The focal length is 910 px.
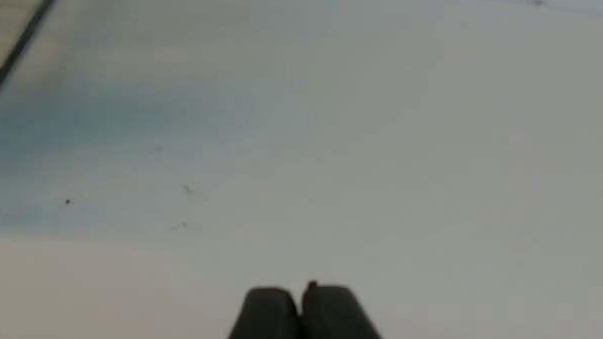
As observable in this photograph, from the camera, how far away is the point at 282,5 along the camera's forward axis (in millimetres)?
524

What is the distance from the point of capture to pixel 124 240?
345 mm

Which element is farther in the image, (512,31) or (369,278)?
(512,31)

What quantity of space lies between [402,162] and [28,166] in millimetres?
166

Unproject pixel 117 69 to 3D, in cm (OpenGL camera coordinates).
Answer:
(-9.1, 4.9, -44.3)

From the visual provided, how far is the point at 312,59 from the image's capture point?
48.2 cm

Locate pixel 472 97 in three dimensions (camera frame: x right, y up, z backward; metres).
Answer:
(0.089, 0.038, -0.479)

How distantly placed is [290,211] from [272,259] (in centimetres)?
3.2

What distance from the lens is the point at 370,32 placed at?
1.692 feet

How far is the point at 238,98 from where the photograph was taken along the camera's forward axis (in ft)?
1.443

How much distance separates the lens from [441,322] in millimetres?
344

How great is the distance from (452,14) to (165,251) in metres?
0.278

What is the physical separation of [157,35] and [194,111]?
0.236 ft

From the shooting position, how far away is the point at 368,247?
36.8 centimetres

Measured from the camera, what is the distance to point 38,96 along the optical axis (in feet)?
1.355

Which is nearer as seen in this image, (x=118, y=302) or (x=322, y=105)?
(x=118, y=302)

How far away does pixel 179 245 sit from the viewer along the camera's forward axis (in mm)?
348

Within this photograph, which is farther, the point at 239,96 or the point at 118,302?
the point at 239,96

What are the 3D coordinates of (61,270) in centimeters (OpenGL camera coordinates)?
(-8.6, -3.6, -32.7)

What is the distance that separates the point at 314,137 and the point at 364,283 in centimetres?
9.5

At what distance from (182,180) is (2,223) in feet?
0.251
